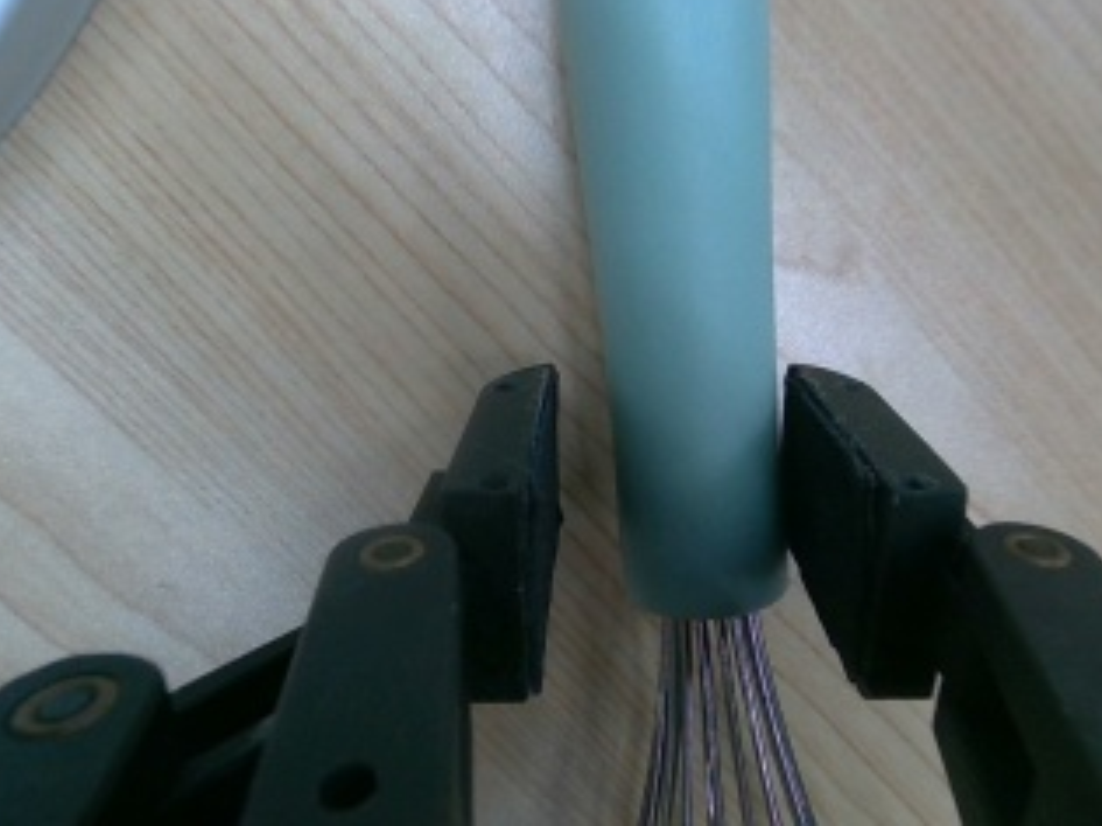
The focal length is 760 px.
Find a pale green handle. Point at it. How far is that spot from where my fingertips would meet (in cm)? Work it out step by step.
Where the fingertips would meet: pixel (687, 450), depth ≈ 11.2 cm
Pale green handle: pixel (662, 43), depth ≈ 7.4 cm
Ahead = object depth - fingertip depth = 7.4 - 11.2 = -3.8 cm
Right of the fingertips ≈ -0.5 cm
Down from the fingertips ≈ -4.2 cm
Distance = √(ahead² + right² + down²) = √((-3.8)² + (-0.5)² + (-4.2)²) = 5.7 cm
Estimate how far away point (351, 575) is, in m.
0.065
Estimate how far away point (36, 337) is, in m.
0.103
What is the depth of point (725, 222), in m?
0.079
